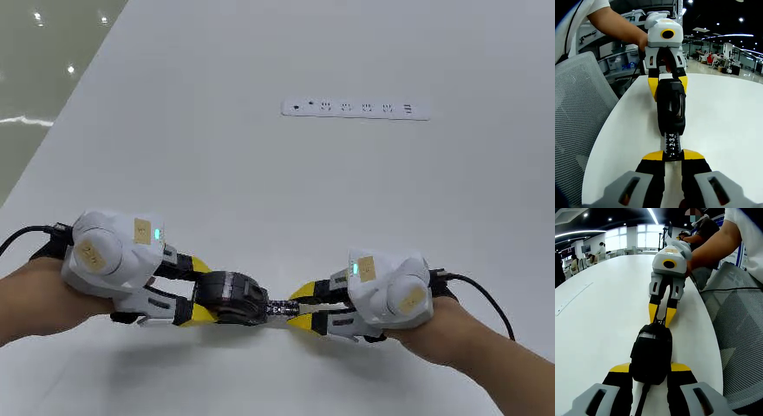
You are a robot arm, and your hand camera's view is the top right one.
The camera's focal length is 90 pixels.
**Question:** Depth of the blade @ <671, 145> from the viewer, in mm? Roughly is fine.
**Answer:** 117 millimeters

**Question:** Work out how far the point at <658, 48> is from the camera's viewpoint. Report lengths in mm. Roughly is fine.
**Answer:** 182 millimeters

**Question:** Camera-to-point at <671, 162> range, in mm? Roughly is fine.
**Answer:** 114 millimeters

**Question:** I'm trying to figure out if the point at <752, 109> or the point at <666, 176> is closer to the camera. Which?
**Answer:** the point at <666, 176>

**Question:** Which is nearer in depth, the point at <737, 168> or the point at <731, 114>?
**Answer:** the point at <737, 168>

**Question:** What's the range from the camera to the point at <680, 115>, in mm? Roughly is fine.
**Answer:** 135 millimeters

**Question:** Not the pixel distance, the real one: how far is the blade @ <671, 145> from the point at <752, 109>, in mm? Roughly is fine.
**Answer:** 300 millimeters

